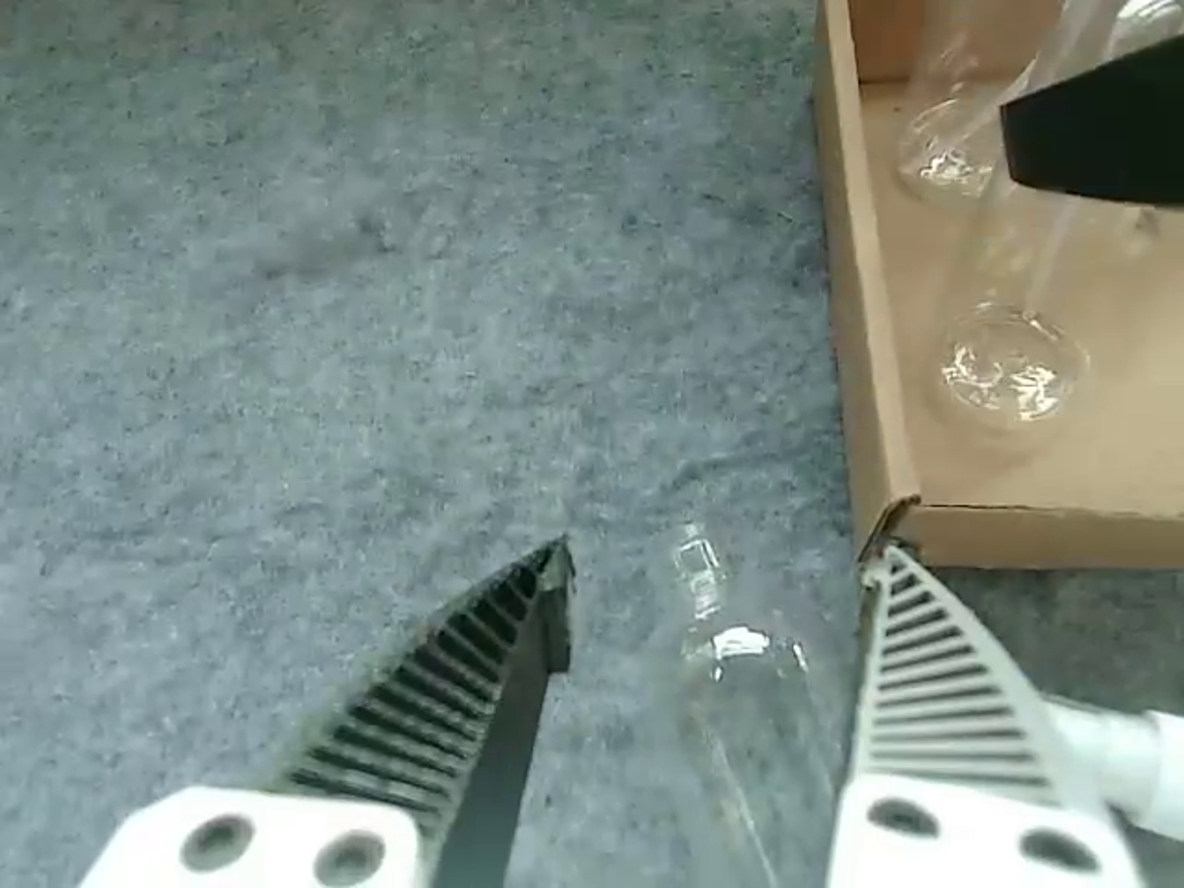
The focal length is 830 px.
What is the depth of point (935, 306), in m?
0.214
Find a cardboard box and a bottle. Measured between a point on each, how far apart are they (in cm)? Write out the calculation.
Cardboard box: pixel (959, 504), depth ≈ 15.2 cm
Bottle: pixel (753, 735), depth ≈ 17.9 cm
Difference in the image plane ≈ 6.1 cm
Depth difference = 17.9 − 15.2 = 2.7 cm
Total distance = √(difference in the image plane² + depth difference²) = √(6.1² + 2.7²) = 6.7 cm
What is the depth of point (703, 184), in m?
0.241
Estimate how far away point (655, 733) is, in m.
0.181
